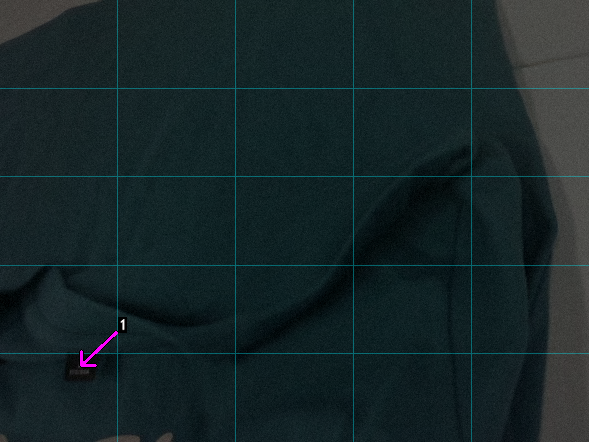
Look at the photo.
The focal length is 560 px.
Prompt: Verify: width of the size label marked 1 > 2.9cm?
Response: No.

